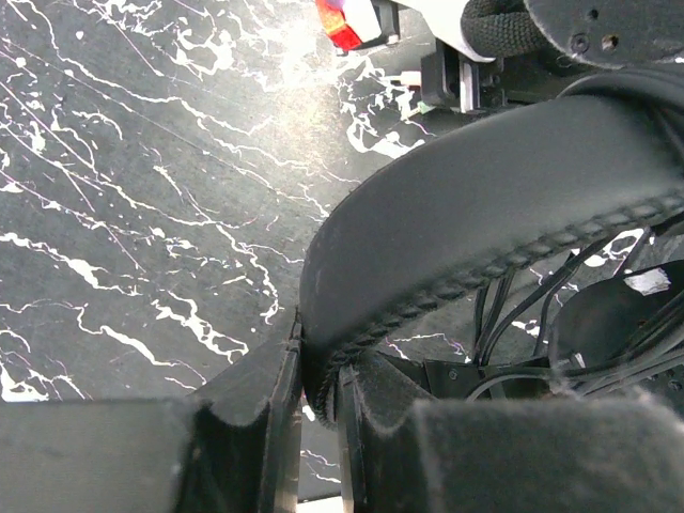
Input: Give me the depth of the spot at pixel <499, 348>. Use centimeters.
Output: 34.8 centimeters
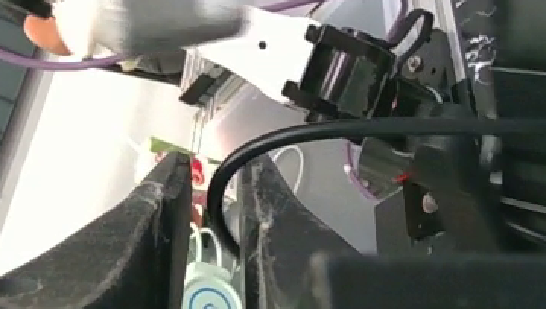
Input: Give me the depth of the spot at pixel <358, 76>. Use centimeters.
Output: 51.2 centimeters
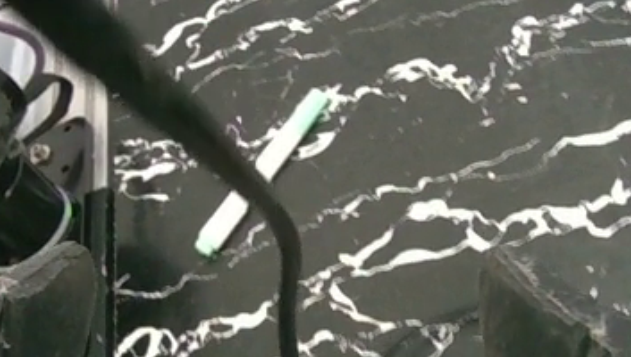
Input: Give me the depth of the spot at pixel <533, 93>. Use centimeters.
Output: 43.1 centimeters
